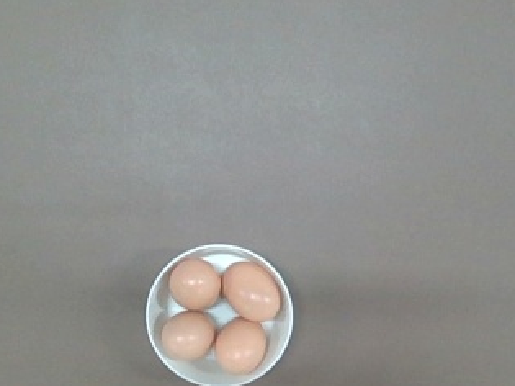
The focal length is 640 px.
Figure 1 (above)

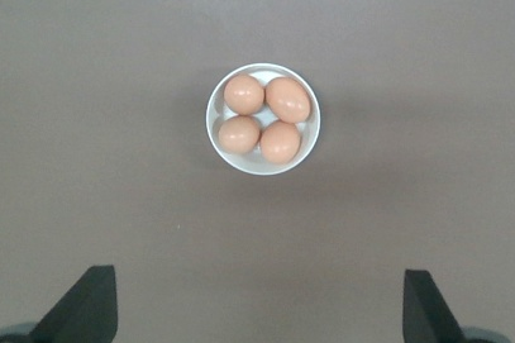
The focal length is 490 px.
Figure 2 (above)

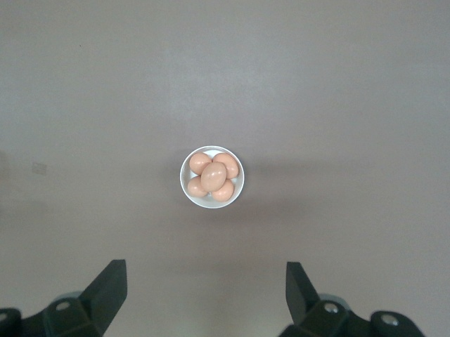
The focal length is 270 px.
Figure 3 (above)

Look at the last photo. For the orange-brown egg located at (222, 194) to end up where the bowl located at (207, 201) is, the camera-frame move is 30 mm left, 15 mm down and 14 mm forward.
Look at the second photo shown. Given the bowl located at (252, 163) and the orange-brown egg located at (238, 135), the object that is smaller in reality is the orange-brown egg.
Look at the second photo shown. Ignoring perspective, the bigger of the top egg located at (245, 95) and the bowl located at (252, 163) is the bowl.
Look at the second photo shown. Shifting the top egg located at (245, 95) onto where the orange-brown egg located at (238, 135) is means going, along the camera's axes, 8 mm left, 42 mm down and 10 mm forward.
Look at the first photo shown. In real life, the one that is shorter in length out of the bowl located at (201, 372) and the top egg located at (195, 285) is the top egg.
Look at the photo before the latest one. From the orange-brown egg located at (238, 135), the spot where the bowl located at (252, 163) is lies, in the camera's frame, 13 mm right, 31 mm down and 15 mm forward.
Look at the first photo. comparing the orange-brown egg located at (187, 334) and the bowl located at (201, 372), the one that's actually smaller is the orange-brown egg.
